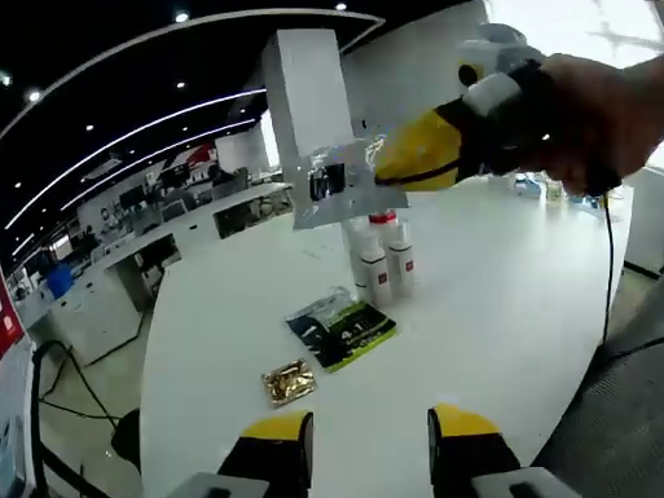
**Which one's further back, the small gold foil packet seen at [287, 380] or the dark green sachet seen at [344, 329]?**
dark green sachet

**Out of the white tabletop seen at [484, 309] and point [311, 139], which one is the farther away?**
point [311, 139]

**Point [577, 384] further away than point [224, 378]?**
No.

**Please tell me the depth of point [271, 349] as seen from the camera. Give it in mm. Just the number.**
372

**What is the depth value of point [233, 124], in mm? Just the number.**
5166

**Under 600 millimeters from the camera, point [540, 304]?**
Yes.

